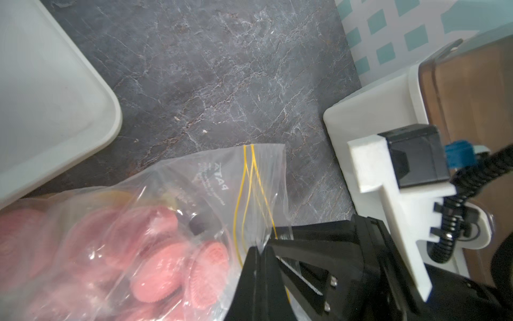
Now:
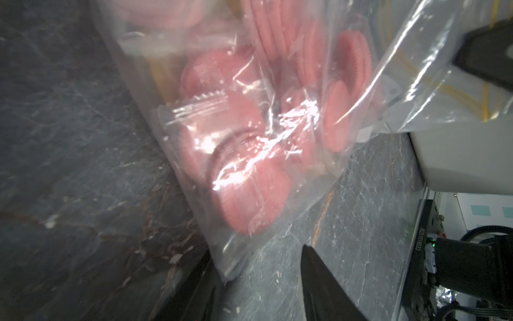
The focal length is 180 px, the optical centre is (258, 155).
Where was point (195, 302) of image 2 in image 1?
on the gripper
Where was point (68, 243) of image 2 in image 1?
out of view
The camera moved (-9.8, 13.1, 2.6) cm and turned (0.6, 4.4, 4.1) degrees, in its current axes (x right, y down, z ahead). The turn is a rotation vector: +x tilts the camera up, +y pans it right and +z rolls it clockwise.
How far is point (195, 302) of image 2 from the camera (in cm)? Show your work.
Match in image 1: it moves with the camera, so can't triangulate
Depth ~ 6.4 cm
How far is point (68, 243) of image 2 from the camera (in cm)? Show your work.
Match in image 1: out of view, so can't triangulate
Depth ~ 6.7 cm
